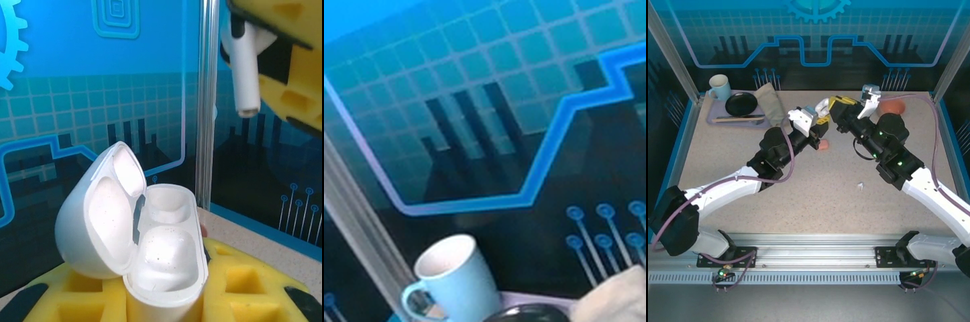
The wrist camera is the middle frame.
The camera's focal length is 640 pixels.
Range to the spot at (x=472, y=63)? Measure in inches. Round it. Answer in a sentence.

From where the picture was taken, the spot at (x=472, y=63) is about 26 inches away.

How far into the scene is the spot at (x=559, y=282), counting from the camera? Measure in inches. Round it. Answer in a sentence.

From where the picture was taken, the spot at (x=559, y=282) is about 31 inches away.

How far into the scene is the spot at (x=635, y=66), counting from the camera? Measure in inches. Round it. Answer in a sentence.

The distance between the camera and the spot at (x=635, y=66) comes out to 23 inches.

